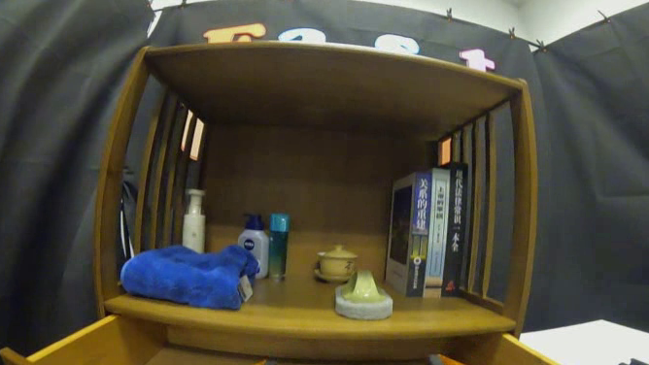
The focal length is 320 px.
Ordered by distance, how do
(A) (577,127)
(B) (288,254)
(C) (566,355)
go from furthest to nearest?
(A) (577,127) → (B) (288,254) → (C) (566,355)

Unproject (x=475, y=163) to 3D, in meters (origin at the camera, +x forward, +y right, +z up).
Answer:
(0.537, 0.272, 0.049)

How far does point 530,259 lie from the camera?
34.4 centimetres

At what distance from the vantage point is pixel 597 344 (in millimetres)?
409

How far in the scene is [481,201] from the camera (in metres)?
0.51

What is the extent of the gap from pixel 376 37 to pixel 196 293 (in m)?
1.37

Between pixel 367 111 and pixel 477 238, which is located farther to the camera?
pixel 367 111

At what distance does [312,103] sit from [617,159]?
1.16 m

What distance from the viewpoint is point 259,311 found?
1.245ft

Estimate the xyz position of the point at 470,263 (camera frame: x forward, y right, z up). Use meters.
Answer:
(0.493, 0.253, -0.154)

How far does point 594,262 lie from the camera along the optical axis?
0.84 meters

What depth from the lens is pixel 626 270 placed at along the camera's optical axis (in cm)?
69.6

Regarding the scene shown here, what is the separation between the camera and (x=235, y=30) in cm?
121.9

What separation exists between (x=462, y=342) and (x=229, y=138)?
0.69 metres

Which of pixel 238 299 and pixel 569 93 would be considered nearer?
pixel 238 299

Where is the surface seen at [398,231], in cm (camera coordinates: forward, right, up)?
(60.4, 14.5, -10.8)

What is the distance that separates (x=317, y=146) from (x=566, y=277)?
3.595ft

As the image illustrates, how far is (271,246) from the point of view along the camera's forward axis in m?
0.62

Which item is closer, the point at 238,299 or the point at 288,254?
the point at 238,299

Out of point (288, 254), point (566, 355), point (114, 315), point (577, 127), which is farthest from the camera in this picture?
point (577, 127)

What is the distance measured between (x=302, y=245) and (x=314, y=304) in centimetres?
27.2

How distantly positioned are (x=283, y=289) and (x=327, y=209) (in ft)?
0.83

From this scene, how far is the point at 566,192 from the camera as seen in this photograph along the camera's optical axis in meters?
1.05
